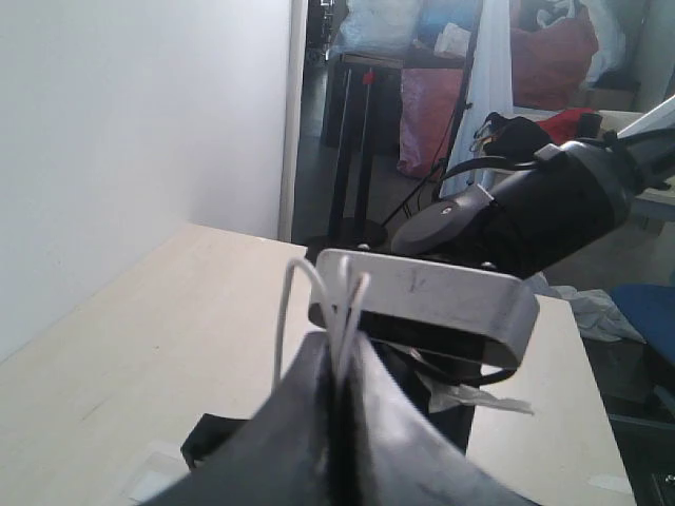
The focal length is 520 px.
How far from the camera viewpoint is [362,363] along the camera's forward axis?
99mm

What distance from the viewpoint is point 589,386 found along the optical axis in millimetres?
683

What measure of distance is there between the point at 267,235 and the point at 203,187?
491mm

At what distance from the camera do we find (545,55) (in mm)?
3340

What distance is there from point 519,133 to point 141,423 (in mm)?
1457

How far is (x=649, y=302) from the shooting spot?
142.9 centimetres

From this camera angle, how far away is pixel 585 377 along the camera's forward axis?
0.698 meters

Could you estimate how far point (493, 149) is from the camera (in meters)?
1.690

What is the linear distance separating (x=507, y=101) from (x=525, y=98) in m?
1.444

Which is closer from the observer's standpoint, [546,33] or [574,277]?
[574,277]

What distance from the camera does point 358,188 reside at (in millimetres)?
2801

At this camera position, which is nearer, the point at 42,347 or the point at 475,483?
the point at 475,483

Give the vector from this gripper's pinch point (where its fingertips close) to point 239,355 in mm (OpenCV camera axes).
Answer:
(-124, 130, 545)

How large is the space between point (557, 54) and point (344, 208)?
1.745 metres

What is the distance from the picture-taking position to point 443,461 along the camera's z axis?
0.226 ft

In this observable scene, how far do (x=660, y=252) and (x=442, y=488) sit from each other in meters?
3.420

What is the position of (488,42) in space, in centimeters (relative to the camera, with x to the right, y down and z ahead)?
(62.0, -75.5, 211.5)

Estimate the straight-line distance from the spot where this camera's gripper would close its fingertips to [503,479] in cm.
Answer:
49.8

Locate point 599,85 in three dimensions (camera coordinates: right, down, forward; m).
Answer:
(1.761, -0.958, 3.499)

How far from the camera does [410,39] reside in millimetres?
3542

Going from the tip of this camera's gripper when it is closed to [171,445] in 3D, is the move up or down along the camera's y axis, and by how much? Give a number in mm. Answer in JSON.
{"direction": "down", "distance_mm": 187}

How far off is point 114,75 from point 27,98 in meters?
0.154

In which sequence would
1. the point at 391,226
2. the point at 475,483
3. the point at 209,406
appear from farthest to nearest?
the point at 391,226 > the point at 209,406 > the point at 475,483

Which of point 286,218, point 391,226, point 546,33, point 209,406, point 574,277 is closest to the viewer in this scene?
point 209,406

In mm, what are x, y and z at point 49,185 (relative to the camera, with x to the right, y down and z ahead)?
(-346, -54, 633)

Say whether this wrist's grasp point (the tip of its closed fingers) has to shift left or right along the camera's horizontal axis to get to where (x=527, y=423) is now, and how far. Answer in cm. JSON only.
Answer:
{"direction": "right", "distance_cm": 22.2}

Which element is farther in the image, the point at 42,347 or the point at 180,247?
the point at 180,247
